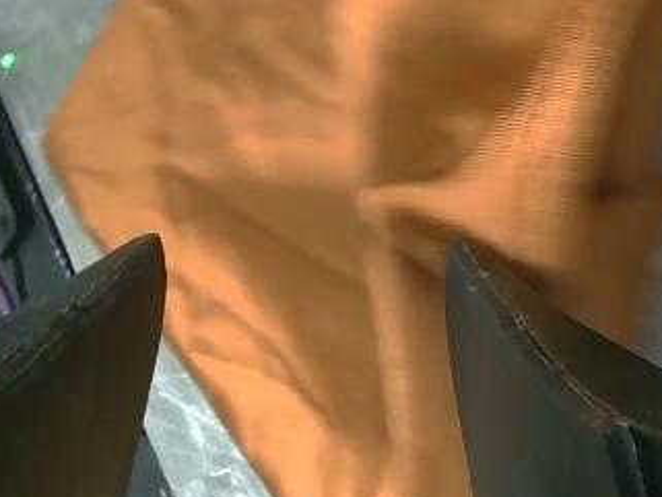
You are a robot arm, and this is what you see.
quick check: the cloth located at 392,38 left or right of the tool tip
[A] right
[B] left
[A]
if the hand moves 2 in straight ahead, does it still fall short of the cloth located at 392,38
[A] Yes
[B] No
[B]
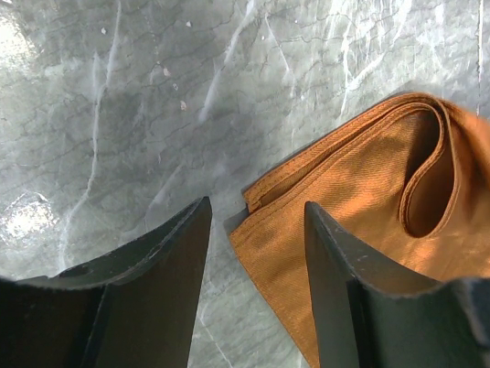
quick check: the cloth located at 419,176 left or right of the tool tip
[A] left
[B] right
[B]
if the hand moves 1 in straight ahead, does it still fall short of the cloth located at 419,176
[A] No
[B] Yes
[B]
